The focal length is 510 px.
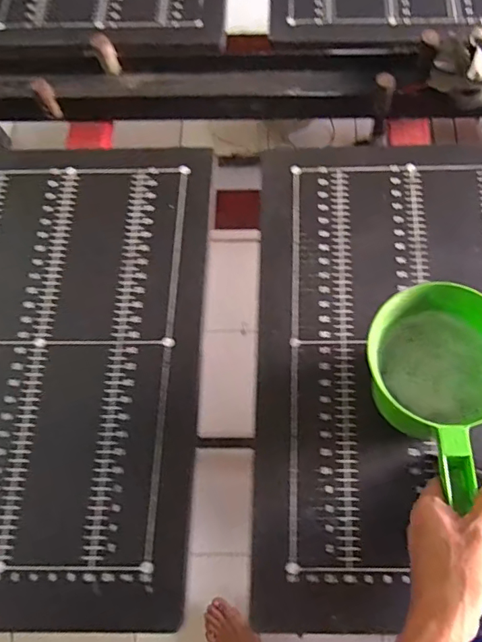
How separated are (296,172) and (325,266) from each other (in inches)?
5.94

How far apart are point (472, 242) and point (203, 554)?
3.488ft

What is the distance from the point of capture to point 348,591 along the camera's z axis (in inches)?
20.74

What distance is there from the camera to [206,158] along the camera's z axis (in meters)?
0.730

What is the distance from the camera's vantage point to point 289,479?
1.875 feet

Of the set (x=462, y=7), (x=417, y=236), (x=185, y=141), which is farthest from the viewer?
(x=185, y=141)

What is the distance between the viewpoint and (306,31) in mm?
787

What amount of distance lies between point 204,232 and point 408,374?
1.105 ft

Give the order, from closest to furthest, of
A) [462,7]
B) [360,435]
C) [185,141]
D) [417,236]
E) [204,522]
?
[360,435], [417,236], [462,7], [204,522], [185,141]

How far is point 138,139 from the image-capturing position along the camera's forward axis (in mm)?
1758

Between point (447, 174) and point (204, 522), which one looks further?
point (204, 522)

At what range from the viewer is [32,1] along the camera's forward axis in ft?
2.891

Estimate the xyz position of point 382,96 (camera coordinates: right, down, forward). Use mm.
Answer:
(204, -322, 701)

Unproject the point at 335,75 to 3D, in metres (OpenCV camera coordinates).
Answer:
(0.143, -0.368, 0.738)

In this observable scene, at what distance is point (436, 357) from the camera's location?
0.509 meters

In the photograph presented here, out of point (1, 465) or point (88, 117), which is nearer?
point (1, 465)

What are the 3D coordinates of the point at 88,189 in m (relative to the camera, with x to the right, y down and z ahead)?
(-0.210, -0.185, 0.735)

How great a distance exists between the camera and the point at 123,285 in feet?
2.212

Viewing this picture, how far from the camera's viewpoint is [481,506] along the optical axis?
37.2 cm

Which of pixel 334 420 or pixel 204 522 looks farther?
pixel 204 522

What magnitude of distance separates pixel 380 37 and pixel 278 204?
13.42 inches

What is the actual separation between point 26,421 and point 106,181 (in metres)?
0.337

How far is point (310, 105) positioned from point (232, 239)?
0.253 metres
